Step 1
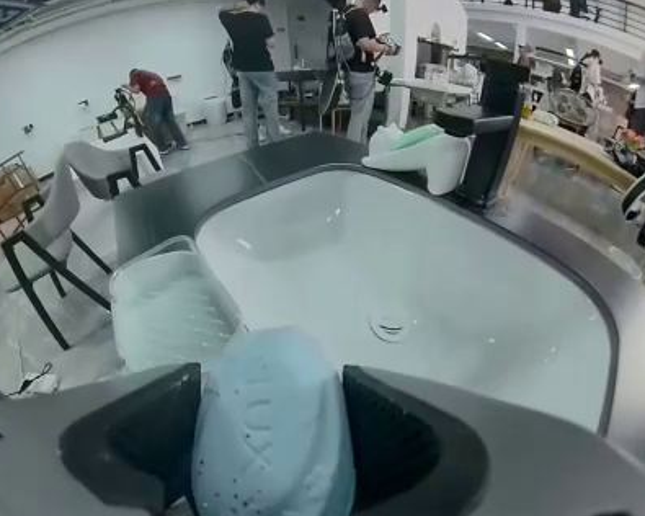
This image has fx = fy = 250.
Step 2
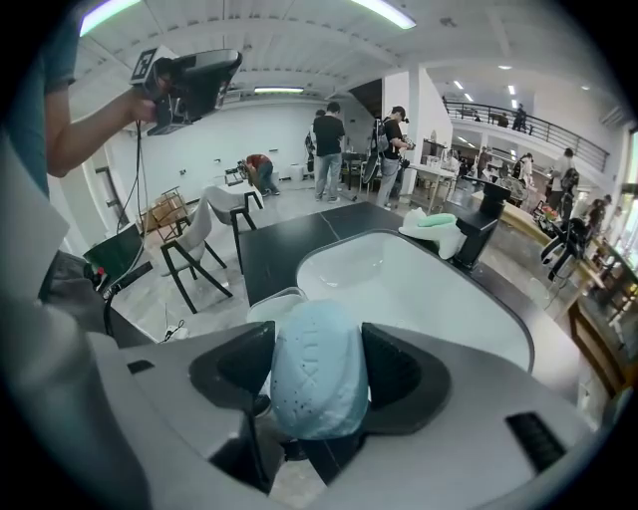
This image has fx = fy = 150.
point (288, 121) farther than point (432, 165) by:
1.84 metres
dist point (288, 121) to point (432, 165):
4.31 metres
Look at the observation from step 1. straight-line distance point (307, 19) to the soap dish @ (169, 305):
6.53 metres
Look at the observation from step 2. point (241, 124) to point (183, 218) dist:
4.22 metres
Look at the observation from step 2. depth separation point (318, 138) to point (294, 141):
2.16 metres
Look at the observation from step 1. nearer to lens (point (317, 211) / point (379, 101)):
Point (317, 211)
